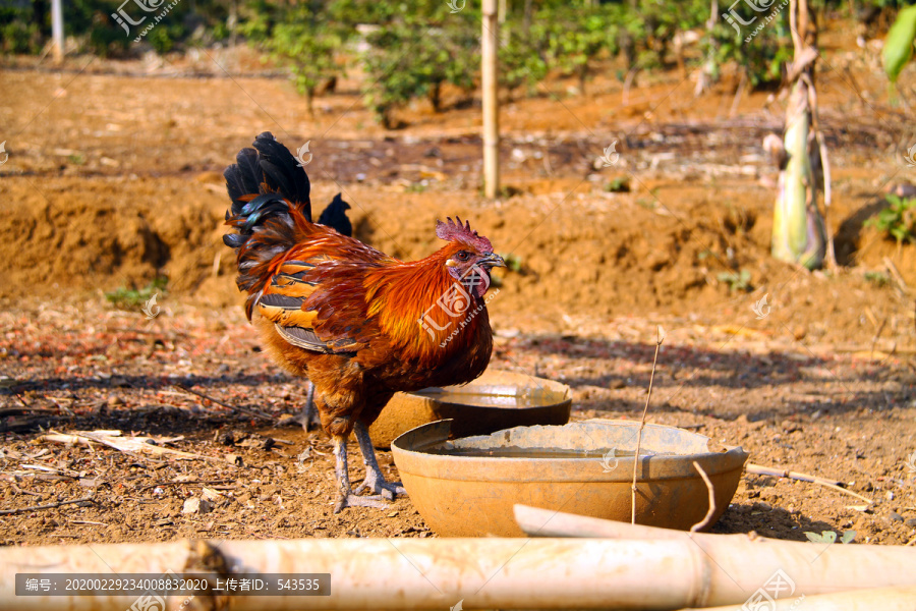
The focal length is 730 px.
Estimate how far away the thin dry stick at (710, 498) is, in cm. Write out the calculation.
Opposite edges: (696, 461), (694, 532)
True size ≈ 27.4 cm
Size in the image = √((696 - 694)² + (532 - 461)²) = 71 px
Distance from the camera = focal length × true size / size in the image = 730 × 27.4 / 71 = 281.7 cm
